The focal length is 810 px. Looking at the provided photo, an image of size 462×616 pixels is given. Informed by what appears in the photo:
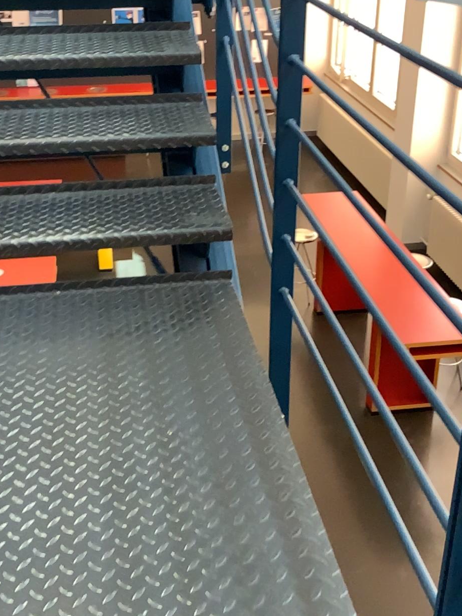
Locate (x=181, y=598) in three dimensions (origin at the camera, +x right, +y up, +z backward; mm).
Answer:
(-76, -441, -1273)

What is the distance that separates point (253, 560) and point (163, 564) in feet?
0.48

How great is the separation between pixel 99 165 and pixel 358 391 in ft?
4.19

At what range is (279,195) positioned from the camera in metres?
1.79

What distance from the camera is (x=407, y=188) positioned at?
3.50 ft

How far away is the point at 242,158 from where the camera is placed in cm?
211

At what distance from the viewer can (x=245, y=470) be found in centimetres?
153

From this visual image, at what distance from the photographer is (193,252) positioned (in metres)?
2.19

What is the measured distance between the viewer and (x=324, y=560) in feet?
4.39

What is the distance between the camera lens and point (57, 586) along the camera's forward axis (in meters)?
1.29

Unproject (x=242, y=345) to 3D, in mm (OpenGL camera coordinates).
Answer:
(26, -88, -1905)

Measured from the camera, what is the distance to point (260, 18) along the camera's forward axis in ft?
6.24

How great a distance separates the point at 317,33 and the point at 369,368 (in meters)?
0.56

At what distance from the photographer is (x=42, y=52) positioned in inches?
95.6

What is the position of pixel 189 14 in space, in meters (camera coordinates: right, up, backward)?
(-0.13, 0.95, -2.55)

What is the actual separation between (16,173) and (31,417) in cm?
93
